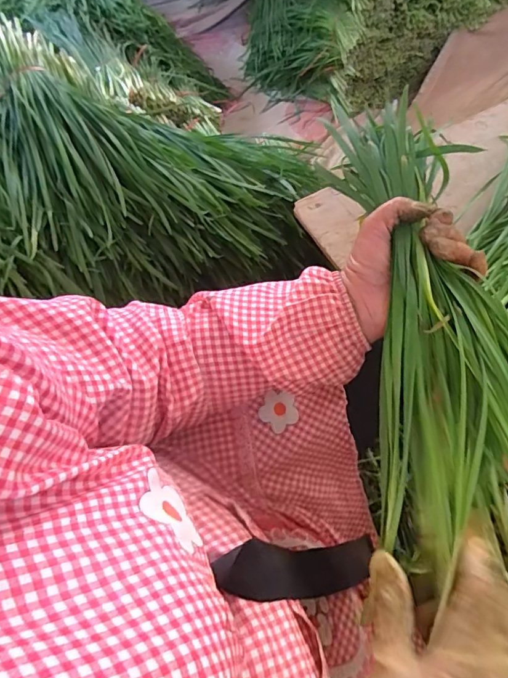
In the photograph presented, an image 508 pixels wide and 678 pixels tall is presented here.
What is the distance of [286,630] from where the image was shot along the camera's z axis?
27.7 cm

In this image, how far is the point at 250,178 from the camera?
753 millimetres

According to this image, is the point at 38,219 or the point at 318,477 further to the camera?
the point at 38,219

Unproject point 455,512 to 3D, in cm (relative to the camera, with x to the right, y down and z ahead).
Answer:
(12.7, 10.3, 27.3)

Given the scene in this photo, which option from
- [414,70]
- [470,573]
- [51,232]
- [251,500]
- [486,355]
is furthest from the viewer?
[414,70]

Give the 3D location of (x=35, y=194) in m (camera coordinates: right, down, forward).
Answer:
(-0.299, -0.215, 0.665)

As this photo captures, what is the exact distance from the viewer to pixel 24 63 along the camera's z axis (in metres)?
0.71

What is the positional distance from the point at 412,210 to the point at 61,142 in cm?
56.7

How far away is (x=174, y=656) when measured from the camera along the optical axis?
0.19 meters

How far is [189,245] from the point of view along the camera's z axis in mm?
690

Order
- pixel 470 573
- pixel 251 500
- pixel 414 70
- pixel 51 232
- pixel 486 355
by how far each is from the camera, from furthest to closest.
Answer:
1. pixel 414 70
2. pixel 51 232
3. pixel 251 500
4. pixel 486 355
5. pixel 470 573

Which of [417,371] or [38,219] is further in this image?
[38,219]

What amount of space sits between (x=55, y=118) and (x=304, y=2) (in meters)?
0.83

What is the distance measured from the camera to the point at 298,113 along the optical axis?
48.27 inches

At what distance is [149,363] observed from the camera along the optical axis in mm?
324

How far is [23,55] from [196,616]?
819 mm

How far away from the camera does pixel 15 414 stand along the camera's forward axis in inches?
7.41

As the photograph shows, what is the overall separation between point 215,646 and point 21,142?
2.294 ft

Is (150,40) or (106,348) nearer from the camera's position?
(106,348)

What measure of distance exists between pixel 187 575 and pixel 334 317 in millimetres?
178

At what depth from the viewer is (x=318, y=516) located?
426mm

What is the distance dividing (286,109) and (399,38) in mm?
386

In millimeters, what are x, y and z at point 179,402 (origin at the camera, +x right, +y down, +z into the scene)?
(-47, 39, 338)
